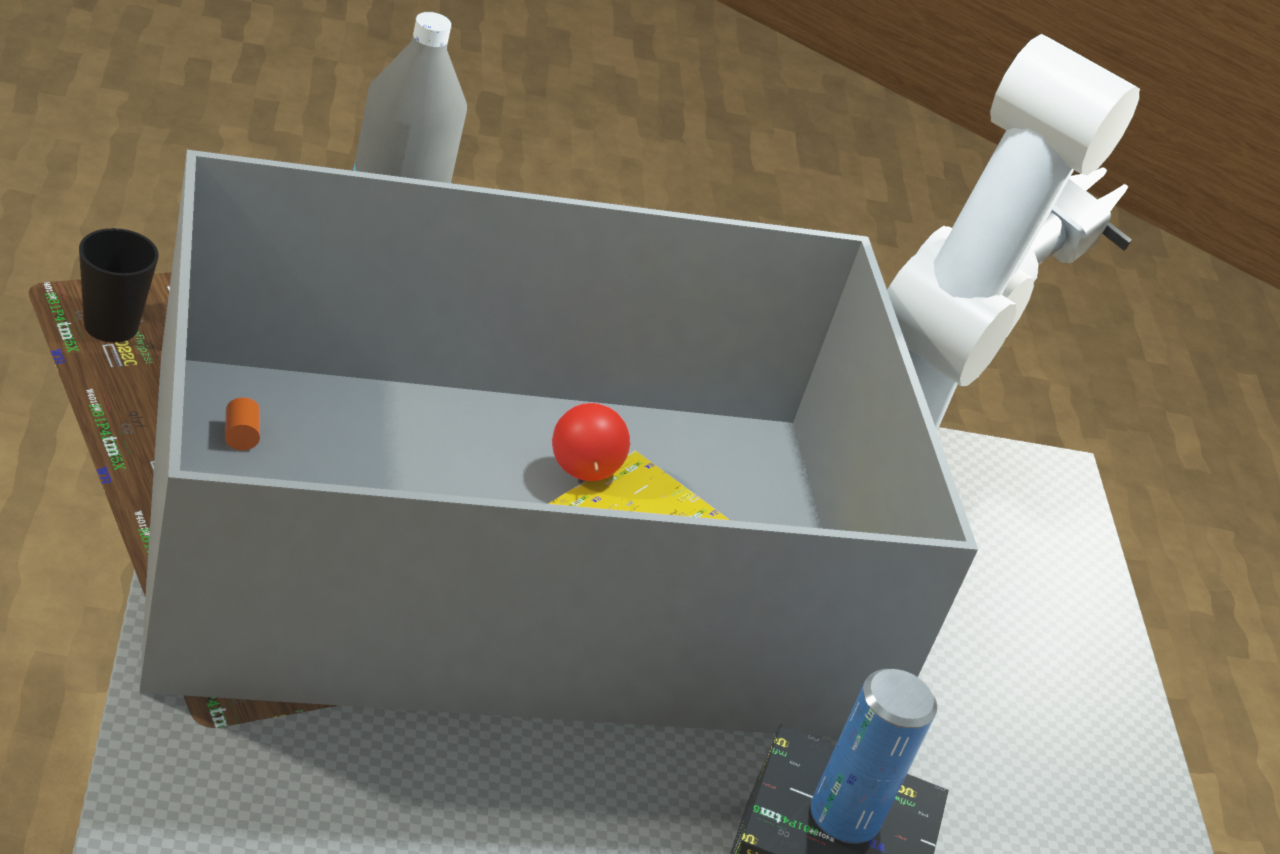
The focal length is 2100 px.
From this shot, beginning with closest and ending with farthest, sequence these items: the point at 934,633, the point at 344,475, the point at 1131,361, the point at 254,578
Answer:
the point at 254,578 → the point at 934,633 → the point at 344,475 → the point at 1131,361

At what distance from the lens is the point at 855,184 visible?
13.826ft

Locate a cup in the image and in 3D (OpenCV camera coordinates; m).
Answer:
[115, 282], at (-0.452, -0.125, 1.814)

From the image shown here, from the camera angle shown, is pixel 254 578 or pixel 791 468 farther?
pixel 791 468

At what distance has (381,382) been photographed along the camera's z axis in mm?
1911

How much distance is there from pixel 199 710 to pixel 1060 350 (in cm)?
263.7

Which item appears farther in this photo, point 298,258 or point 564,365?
point 564,365

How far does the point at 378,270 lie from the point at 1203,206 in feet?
9.345

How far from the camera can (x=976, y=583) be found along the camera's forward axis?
1.904 m

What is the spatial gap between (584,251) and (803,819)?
57.4 cm

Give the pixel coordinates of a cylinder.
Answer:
[242,424]

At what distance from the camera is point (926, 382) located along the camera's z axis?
6.139 ft

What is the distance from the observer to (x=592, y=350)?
1922mm

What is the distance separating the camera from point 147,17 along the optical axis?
405.0 centimetres

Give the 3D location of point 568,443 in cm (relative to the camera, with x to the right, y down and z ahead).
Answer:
(-6.2, 1.4, 181.7)

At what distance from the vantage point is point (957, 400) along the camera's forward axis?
12.258 feet

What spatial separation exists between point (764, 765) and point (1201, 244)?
303.0 centimetres

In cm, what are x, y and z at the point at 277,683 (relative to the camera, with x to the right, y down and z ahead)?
(-27.3, 19.3, 158.7)

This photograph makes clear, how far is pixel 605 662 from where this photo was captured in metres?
1.618
